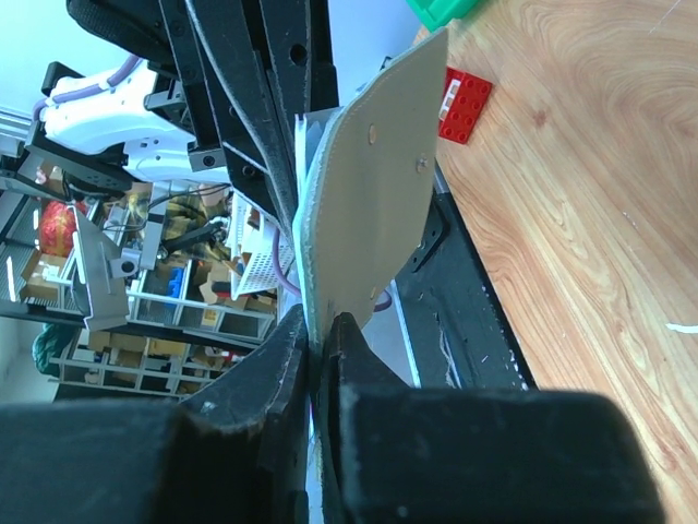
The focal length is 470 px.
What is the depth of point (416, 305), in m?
0.495
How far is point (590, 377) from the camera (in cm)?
28.7
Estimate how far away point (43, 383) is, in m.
4.346
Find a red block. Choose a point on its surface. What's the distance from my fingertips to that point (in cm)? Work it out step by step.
Where the fingertips would meet: at (323, 316), depth ≈ 14.9 cm
Red block: at (467, 90), depth ≈ 45.0 cm
Ahead = object depth - fingertip depth = 45.0 - 14.9 = 30.1 cm
Right of the fingertips ≈ 12.7 cm
Down from the fingertips ≈ -18.1 cm
Distance = sqrt(ahead^2 + right^2 + down^2) = sqrt(30.1^2 + 12.7^2 + (-18.1)^2) = 37.3 cm
